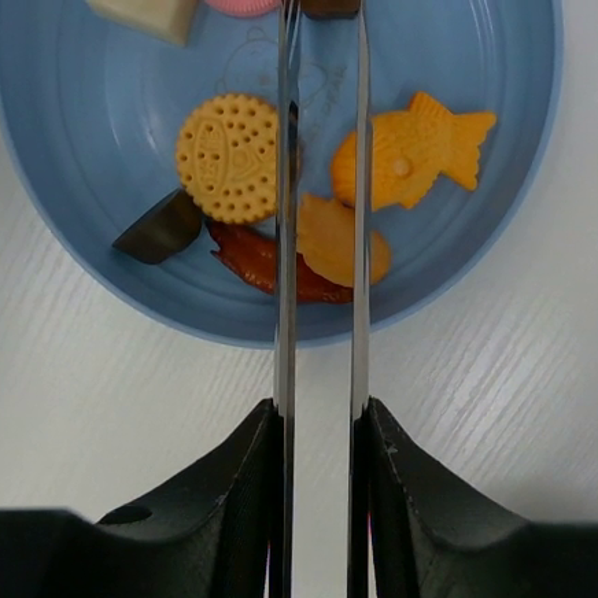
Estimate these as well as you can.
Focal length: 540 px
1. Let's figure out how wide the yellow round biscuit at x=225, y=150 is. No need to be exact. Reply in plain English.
About 38 millimeters, judging by the image.
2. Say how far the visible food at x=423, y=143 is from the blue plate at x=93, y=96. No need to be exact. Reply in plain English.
~128 millimeters
